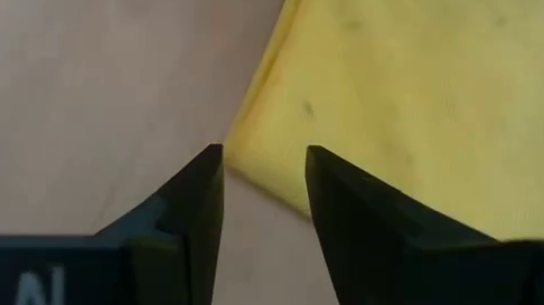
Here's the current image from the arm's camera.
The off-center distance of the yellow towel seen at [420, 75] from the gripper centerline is 3.6 inches right.
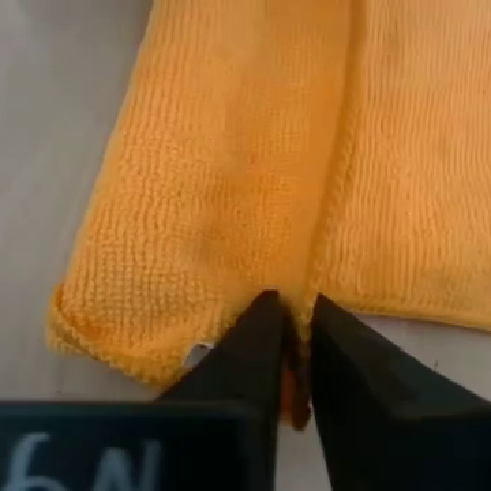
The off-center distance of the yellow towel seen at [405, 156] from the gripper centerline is 1.4 inches right.
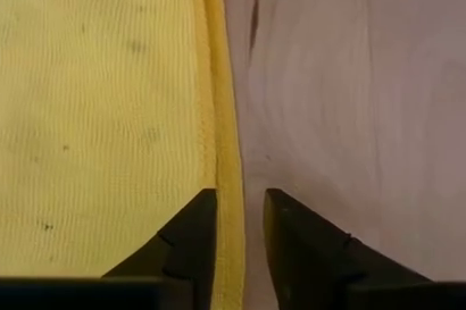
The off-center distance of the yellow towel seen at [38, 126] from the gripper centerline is 2.9 inches left.
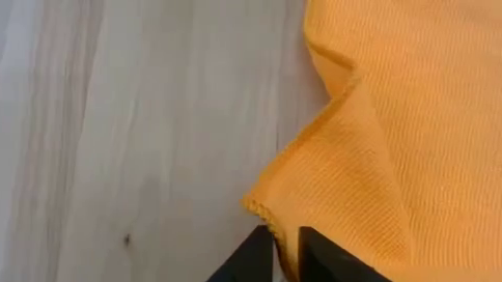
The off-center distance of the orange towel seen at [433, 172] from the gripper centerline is 2.5 inches right.
